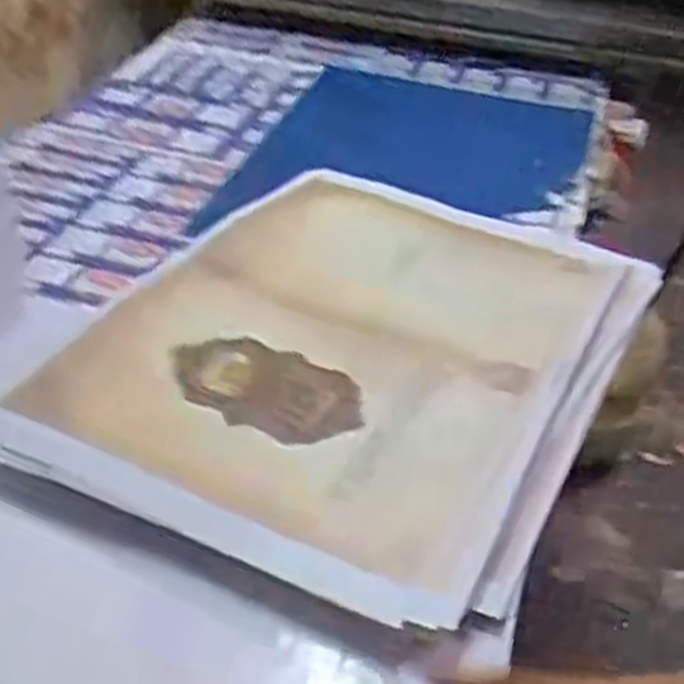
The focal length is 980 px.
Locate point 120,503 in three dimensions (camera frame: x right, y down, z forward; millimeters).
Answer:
(-134, 99, 599)

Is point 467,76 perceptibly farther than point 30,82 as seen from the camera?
Yes

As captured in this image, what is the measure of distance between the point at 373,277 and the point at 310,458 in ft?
0.836

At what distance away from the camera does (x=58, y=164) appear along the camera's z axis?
1.025 meters

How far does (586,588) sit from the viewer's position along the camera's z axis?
5.475 ft

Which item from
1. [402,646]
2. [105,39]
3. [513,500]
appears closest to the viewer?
[402,646]

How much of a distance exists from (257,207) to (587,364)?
1.061 feet

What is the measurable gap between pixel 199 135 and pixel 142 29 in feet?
1.432

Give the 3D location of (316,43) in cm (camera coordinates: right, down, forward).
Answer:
(-3.3, -39.8, 133.0)

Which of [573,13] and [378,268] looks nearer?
[378,268]

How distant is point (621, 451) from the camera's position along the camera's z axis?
73.50 inches

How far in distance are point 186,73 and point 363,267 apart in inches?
20.03

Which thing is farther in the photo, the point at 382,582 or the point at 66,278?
the point at 66,278

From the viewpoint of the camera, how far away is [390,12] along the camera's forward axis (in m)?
1.340

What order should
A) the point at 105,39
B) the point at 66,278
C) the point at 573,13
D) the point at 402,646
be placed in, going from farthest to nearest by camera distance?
the point at 105,39 → the point at 573,13 → the point at 66,278 → the point at 402,646

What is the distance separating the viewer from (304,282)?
823 millimetres

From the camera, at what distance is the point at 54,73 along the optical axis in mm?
1214

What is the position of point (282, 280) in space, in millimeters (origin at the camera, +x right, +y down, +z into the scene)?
(-49, -51, 820)

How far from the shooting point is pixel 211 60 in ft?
4.174

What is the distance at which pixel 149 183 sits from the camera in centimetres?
99.8

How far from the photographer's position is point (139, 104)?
1.152m

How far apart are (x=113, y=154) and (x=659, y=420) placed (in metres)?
1.234

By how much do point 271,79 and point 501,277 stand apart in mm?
538
